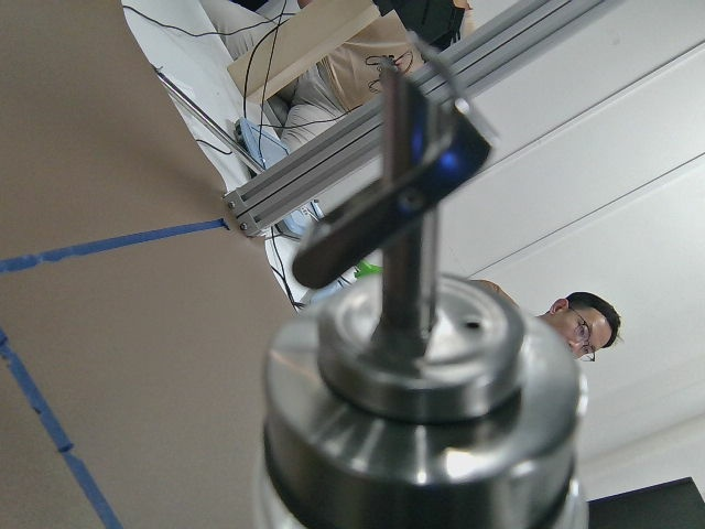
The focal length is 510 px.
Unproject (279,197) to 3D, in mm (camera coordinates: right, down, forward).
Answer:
(-96, -83, 653)

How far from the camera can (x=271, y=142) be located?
1.228 m

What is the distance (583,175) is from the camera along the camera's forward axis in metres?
2.357

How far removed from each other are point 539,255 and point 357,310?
2.457 meters

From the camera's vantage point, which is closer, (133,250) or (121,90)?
(133,250)

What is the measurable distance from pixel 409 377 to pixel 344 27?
1.261 m

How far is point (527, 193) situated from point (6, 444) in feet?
7.894

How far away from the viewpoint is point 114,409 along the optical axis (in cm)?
36.9

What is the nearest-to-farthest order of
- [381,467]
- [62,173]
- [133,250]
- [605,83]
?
[381,467] → [62,173] → [133,250] → [605,83]

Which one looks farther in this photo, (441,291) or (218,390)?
(218,390)

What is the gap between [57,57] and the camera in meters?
0.522

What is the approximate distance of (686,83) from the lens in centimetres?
220.5

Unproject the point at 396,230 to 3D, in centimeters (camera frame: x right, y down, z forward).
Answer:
(1.2, -0.9, 14.4)

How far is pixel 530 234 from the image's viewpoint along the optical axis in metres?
2.451

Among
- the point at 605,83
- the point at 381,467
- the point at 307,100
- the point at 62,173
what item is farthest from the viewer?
the point at 605,83

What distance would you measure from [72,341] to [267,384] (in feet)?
0.898

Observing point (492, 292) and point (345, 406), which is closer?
point (345, 406)

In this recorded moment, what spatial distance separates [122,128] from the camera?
56.2 cm

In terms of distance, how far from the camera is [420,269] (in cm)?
14.9

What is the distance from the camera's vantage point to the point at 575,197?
237.9cm

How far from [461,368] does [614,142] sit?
99.22 inches

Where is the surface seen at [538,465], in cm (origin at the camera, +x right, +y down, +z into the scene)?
(4.8, 5.3, 13.3)

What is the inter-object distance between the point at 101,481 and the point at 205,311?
0.213 metres
